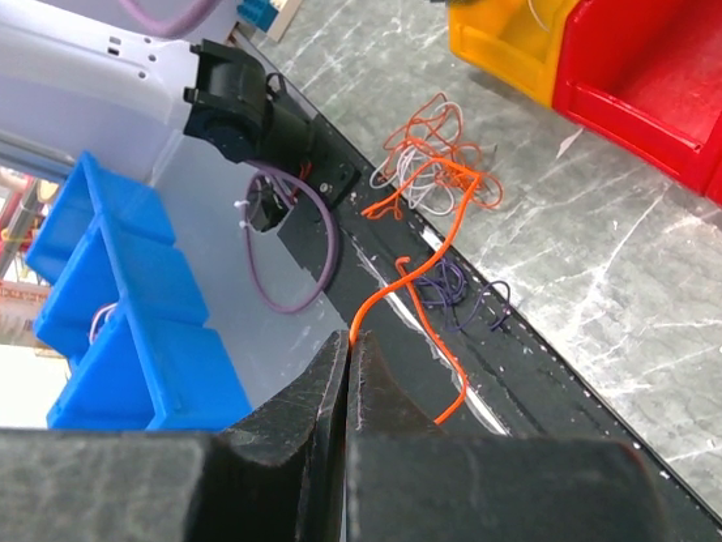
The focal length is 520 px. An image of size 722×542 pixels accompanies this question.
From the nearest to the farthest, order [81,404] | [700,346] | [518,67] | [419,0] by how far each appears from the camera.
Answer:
[700,346] < [518,67] < [419,0] < [81,404]

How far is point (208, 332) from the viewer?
23.34 inches

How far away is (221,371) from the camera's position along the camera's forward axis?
54.7cm

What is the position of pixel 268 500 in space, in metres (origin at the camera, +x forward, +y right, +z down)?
(0.048, -0.009, 0.021)

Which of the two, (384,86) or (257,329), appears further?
(257,329)

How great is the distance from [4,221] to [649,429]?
139.9 centimetres

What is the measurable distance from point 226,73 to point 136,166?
40.9 cm

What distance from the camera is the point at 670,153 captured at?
0.296 meters

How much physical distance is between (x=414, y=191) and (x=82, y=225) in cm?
54.2

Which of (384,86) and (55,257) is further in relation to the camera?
(55,257)

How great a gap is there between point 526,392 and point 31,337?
2.635ft

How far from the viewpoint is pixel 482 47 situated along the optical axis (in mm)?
401

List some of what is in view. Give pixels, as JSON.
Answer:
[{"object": "orange cable", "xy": [389, 289]}, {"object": "purple cable", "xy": [452, 284]}]

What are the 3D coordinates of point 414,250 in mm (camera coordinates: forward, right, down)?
(450, 47, -18)

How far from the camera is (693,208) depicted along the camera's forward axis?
0.316m

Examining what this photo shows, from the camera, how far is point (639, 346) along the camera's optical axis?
0.318 meters

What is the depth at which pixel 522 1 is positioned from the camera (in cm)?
43.1

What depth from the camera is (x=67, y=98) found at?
698 millimetres
